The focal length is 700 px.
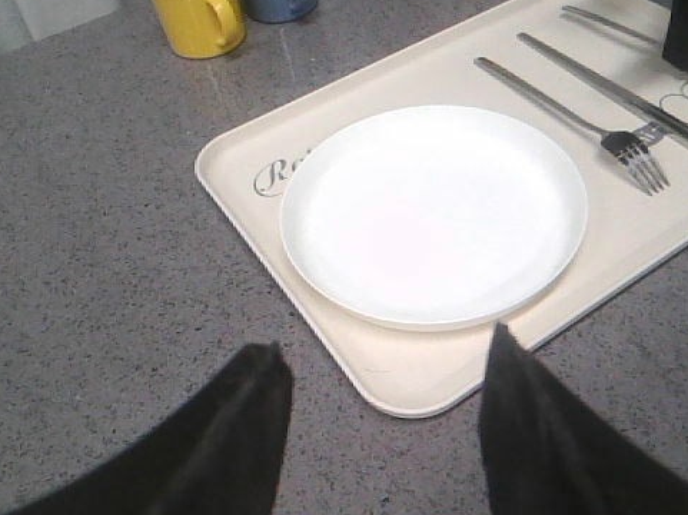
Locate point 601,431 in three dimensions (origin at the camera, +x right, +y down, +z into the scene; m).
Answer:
(0.033, 0.022, 0.088)

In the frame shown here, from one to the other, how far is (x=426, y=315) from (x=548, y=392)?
0.284 meters

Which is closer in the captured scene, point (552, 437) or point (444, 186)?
point (552, 437)

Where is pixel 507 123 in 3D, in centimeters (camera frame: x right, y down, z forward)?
(10.8, -8.8, 45.6)

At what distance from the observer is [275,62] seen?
22.88 inches

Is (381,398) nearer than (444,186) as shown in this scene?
Yes

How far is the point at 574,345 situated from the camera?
362 millimetres

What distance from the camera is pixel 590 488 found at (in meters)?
0.077

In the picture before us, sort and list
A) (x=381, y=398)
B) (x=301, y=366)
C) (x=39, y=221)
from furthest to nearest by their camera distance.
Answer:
(x=39, y=221), (x=301, y=366), (x=381, y=398)

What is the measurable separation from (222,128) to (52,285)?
16.6 cm

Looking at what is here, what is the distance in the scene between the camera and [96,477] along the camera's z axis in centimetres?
7.9

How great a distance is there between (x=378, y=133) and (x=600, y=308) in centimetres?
18.9

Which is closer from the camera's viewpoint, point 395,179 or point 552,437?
point 552,437

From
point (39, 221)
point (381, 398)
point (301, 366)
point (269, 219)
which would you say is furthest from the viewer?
point (39, 221)

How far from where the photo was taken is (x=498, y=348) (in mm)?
120

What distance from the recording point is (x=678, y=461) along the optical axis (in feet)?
1.037

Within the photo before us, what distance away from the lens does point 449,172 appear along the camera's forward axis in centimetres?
45.3

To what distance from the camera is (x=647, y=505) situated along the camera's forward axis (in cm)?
7.2

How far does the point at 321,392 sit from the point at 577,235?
0.167 meters

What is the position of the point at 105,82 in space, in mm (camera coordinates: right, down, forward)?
(-198, -146, 595)

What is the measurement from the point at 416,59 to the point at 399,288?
0.233 m

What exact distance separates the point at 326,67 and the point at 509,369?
0.486 metres

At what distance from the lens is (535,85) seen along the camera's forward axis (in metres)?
0.509
